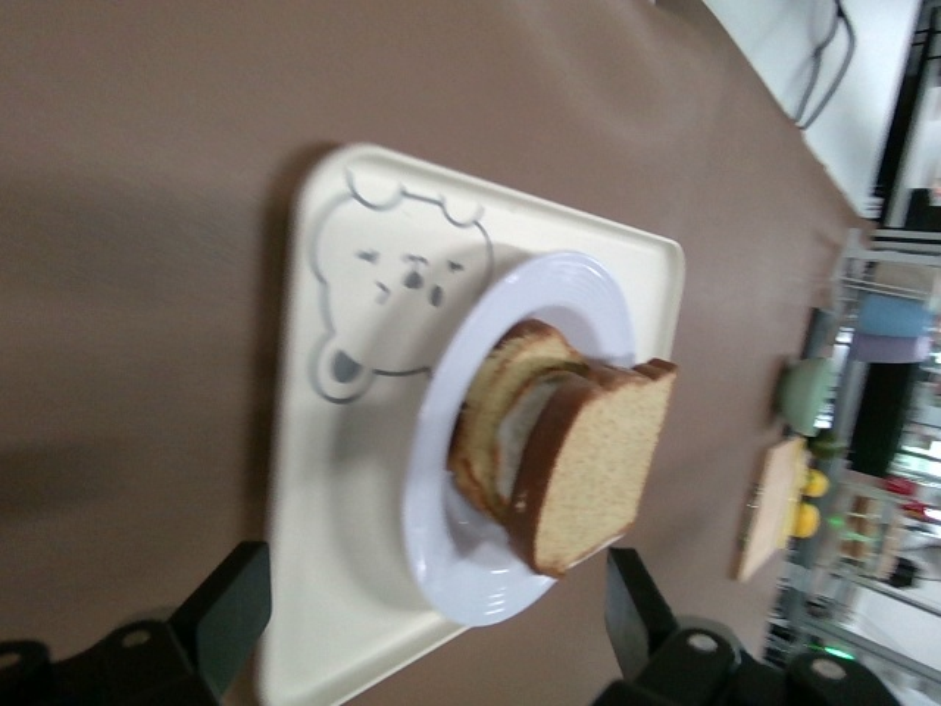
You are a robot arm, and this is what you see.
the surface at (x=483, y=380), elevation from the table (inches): 1
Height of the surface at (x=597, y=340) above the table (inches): 1
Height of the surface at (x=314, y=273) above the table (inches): 0
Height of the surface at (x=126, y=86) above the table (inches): 0
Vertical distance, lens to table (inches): 8
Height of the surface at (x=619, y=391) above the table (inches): 3
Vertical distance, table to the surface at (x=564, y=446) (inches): 3
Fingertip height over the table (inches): 4
